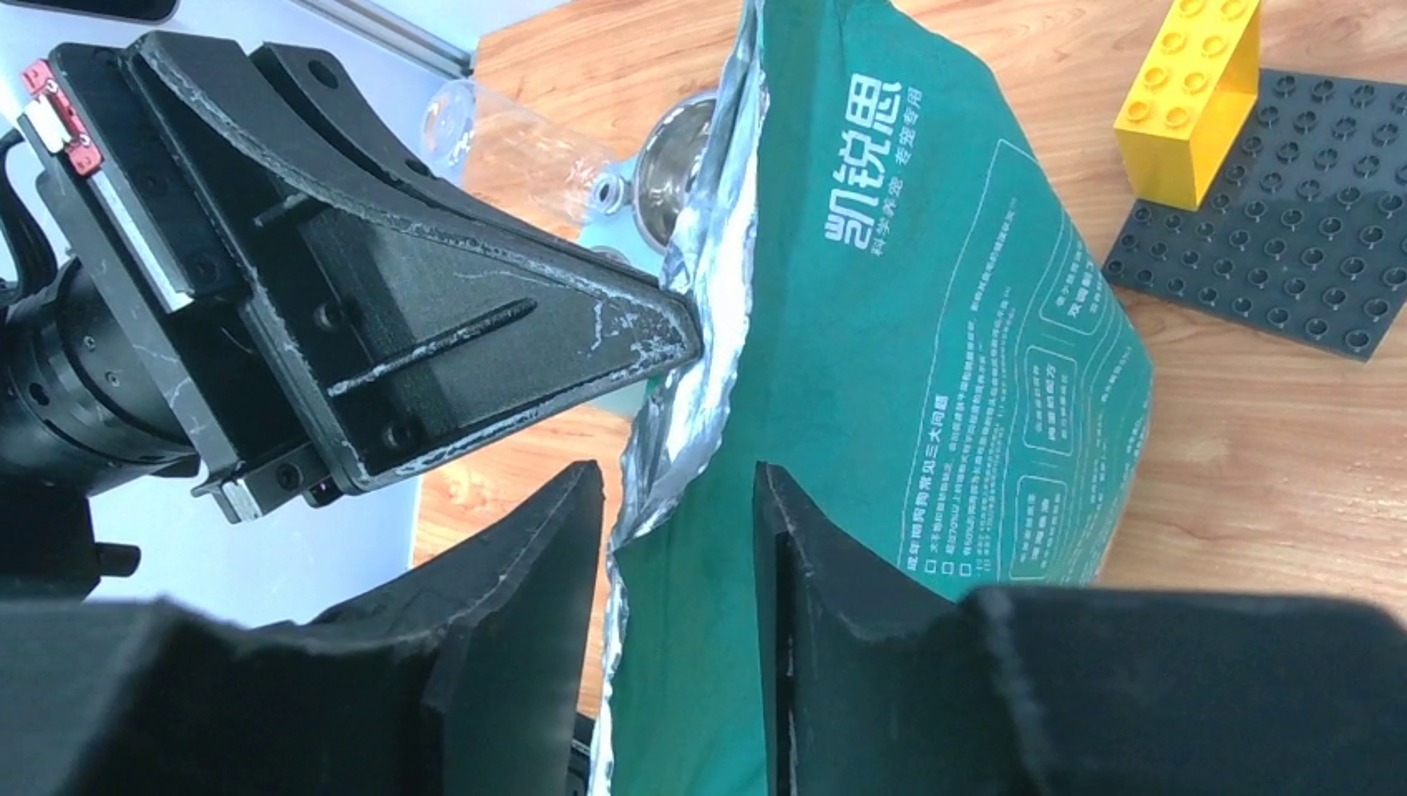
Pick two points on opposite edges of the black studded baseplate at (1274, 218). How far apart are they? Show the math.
Actual size ≈ 12.9 cm
Endpoints: (1242, 322), (1319, 75)
Size in the image = √((1319 − 1242)² + (322 − 75)²) = 259 px
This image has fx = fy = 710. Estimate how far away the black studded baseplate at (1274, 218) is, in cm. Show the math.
Distance from the camera = focal length × actual size ÷ size in the image = 710 × 12.9 ÷ 259 = 35.4 cm
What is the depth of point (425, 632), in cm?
6.2
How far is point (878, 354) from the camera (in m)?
0.17
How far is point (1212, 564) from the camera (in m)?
0.38
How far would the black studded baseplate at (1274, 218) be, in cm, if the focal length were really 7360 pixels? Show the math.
Distance from the camera = focal length × actual size ÷ size in the image = 7360 × 12.9 ÷ 259 = 366.6 cm
